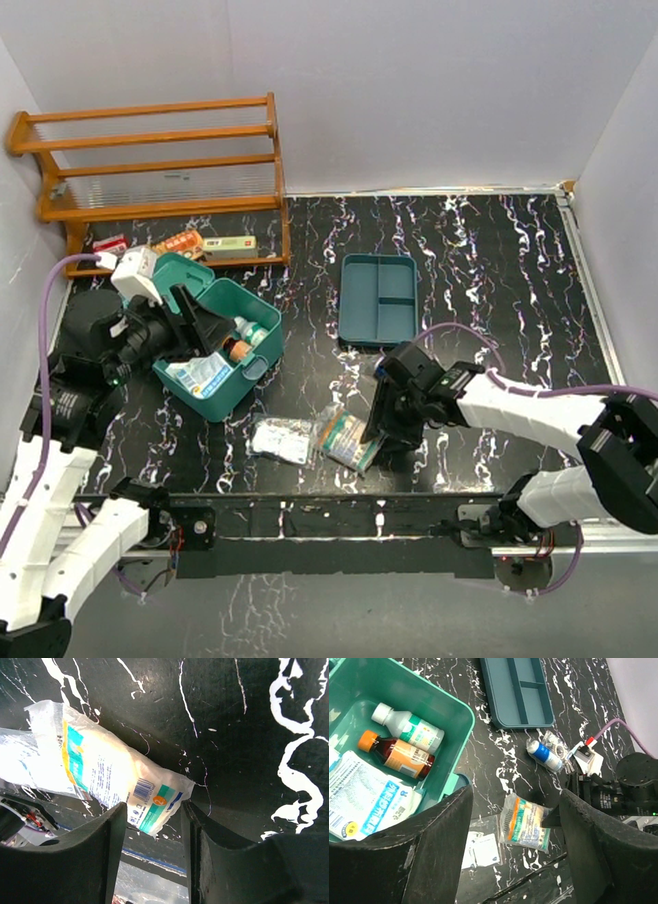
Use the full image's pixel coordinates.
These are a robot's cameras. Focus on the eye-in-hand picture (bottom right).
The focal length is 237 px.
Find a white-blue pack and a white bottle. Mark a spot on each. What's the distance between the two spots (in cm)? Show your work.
White-blue pack: pixel (359, 796), depth: about 29.2 cm
White bottle: pixel (408, 726), depth: about 34.2 cm
Gap across the image: about 10.3 cm
Depth gap = 34.2 - 29.2 = 5.0 cm
Distance = sqrt(gap across the image^2 + depth gap^2) = sqrt(10.3^2 + 5.0^2) = 11.4 cm
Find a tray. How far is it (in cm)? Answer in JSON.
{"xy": [516, 688], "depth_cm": 52.5}
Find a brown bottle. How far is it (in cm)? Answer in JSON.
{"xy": [398, 753], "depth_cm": 32.7}
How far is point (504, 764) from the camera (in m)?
0.478
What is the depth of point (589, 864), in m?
0.085
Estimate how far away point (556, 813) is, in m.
0.448
